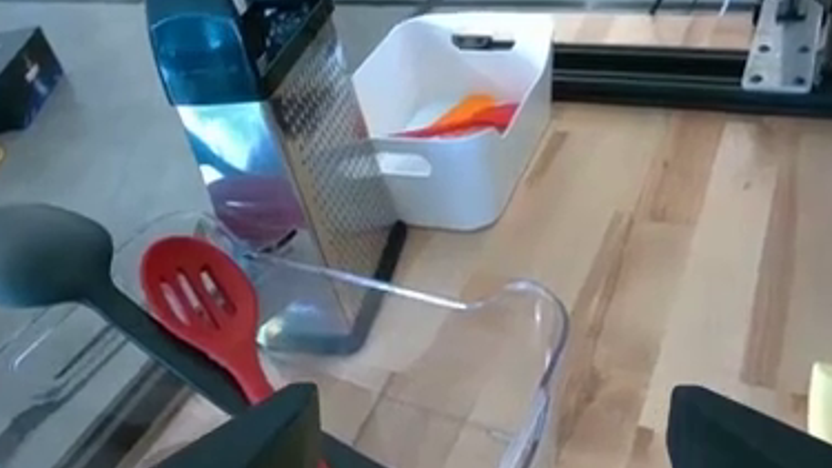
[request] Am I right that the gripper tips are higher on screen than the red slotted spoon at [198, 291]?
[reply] No
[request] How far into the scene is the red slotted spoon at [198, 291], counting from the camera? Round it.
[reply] ~0.40 m
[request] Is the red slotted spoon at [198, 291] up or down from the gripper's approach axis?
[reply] Down
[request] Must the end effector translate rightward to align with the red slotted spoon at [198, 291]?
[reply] No
